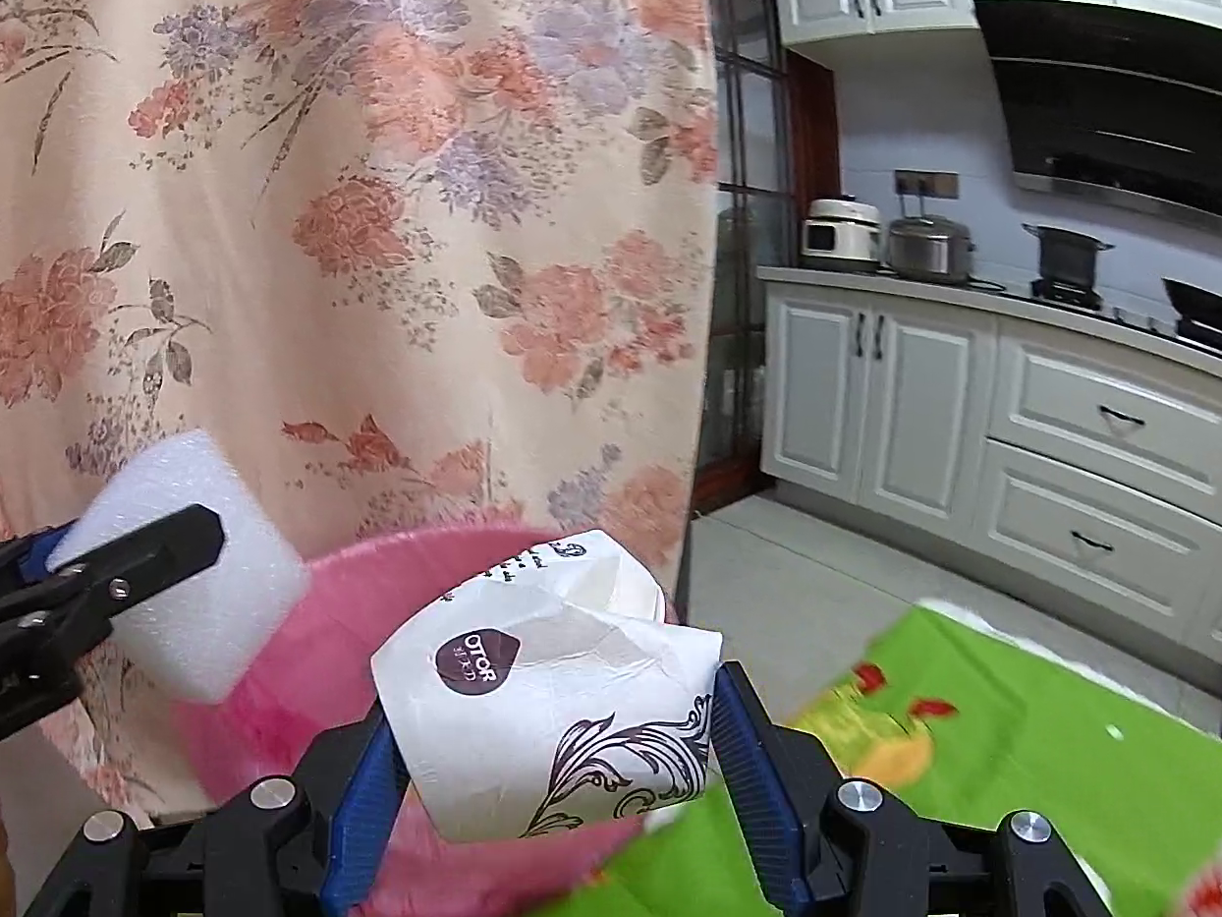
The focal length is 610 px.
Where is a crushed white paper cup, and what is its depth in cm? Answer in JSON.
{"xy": [544, 702], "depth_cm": 10.2}
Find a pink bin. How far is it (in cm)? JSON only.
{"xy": [309, 684], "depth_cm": 34.5}
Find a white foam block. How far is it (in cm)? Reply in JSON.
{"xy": [195, 635], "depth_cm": 15.4}
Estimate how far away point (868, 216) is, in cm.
154.7
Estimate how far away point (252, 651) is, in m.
0.173
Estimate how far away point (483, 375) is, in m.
0.445
